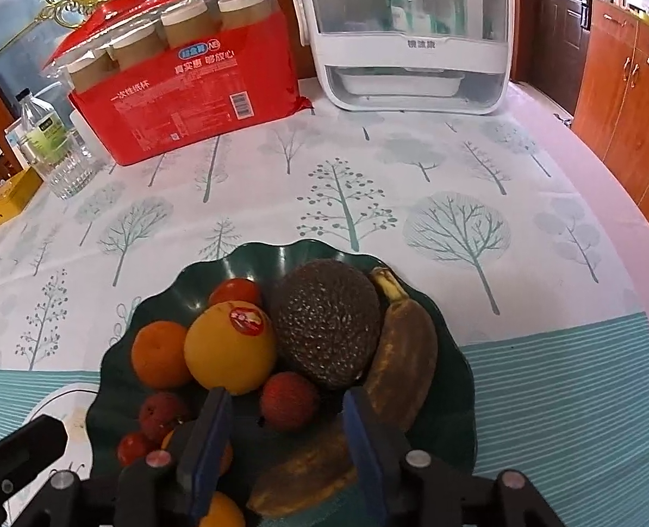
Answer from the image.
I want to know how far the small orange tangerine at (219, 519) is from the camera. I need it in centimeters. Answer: 12cm.
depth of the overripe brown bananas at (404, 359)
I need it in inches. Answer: 6in.
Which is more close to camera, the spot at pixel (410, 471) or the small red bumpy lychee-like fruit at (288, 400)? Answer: The spot at pixel (410, 471).
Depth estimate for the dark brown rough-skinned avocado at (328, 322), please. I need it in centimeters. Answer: 16cm.
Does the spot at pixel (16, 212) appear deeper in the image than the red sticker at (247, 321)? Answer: Yes.
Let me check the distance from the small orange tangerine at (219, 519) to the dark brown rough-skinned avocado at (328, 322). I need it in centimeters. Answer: 12cm.
